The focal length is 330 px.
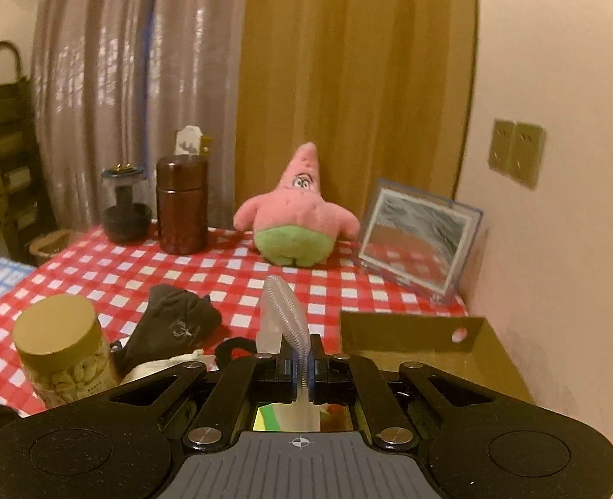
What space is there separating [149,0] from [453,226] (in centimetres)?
183.1

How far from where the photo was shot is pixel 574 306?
0.261 metres

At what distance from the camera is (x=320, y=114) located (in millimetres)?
653

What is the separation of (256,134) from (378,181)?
0.286 metres

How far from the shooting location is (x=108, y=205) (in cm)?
64.7

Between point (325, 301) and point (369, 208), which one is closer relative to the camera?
point (325, 301)

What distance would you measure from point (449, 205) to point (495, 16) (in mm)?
416

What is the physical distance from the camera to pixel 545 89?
12.61 inches

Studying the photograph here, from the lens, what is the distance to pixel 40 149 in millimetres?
1641

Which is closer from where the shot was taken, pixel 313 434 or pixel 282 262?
pixel 313 434

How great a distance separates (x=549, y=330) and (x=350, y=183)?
0.512 metres

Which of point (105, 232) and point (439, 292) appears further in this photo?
point (105, 232)

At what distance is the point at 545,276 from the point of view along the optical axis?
32.7 cm

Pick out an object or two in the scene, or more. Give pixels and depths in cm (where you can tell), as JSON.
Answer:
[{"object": "dark sock", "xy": [175, 324], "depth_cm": 38.3}, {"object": "pink star plush", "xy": [297, 215], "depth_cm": 58.7}, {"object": "dark glass jar", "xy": [124, 206]}, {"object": "open cardboard box", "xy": [493, 354], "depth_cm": 36.4}, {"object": "brown canister", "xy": [182, 204], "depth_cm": 61.2}, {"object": "clear plastic bag", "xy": [286, 311]}]

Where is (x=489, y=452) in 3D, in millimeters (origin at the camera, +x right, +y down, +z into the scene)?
(37, 40, 48)

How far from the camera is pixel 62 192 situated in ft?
5.768

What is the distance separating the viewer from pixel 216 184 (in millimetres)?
1429

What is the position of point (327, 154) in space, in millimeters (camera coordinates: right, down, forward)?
(45, -205, 687)
